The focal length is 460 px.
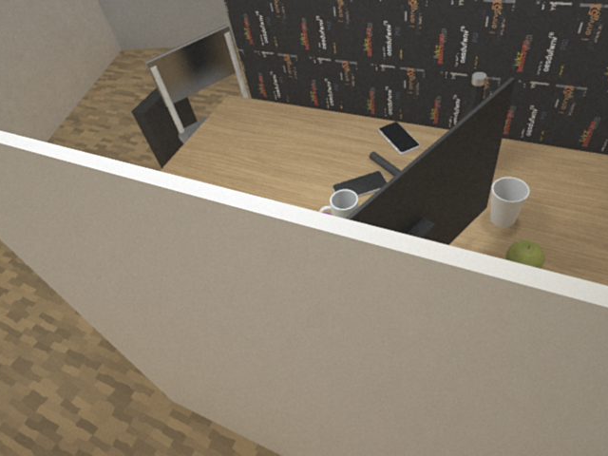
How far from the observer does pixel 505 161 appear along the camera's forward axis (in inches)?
49.95

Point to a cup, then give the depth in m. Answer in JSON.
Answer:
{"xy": [510, 192], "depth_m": 1.113}

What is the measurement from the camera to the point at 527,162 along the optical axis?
1251mm

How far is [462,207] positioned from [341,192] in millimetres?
309

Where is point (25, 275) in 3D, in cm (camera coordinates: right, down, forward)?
(-150.1, 25.9, 247.2)

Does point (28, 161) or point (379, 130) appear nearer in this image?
point (28, 161)

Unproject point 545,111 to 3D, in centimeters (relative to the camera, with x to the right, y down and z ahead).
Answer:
(72.0, -34.6, 136.0)

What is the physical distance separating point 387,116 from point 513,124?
0.418 metres

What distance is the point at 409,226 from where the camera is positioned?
0.810m

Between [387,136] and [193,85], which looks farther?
[193,85]

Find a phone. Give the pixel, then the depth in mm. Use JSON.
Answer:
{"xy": [399, 138], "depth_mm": 1386}

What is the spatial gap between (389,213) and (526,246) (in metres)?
0.444

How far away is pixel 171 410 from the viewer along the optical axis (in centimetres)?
186.4

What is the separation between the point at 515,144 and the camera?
1303 mm

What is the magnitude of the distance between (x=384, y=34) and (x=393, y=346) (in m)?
1.123

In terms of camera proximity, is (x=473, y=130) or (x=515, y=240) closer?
(x=473, y=130)

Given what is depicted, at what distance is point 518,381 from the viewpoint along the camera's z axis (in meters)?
0.498

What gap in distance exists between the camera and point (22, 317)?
2.292 meters

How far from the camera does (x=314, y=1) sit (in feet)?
4.667
